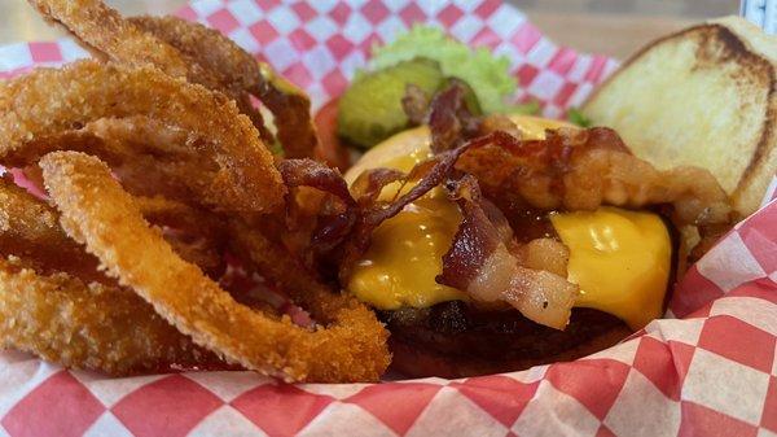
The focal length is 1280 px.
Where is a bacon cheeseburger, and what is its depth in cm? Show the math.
Pixel: (482, 320)
Edges: (355, 263), (666, 284)
Apparent size = √((666 - 355)² + (284 - 263)²) = 312 px
True size ≈ 9.5 cm
Distance from the camera = focal length × true size / apparent size = 1280 × 9.5 / 312 = 39.0 cm
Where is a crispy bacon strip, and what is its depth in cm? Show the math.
Pixel: (592, 177)
Edges: (462, 156), (727, 200)
Apparent size = √((727 - 462)² + (200 - 156)²) = 269 px
True size ≈ 8.6 cm
Distance from the camera = focal length × true size / apparent size = 1280 × 8.6 / 269 = 40.9 cm
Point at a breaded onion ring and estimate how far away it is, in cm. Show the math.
Pixel: (201, 292)
Edges: (40, 165), (377, 377)
Apparent size = √((377 - 40)² + (377 - 165)²) = 398 px
True size ≈ 10.4 cm
Distance from the camera = focal length × true size / apparent size = 1280 × 10.4 / 398 = 33.4 cm
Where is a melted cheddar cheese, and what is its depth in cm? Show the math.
Pixel: (433, 223)
Edges: (381, 226), (668, 265)
Apparent size = √((668 - 381)² + (265 - 226)²) = 290 px
True size ≈ 8.9 cm
Distance from the camera = focal length × true size / apparent size = 1280 × 8.9 / 290 = 39.3 cm
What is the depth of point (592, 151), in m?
0.412
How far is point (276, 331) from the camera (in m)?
0.339
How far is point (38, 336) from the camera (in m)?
0.340
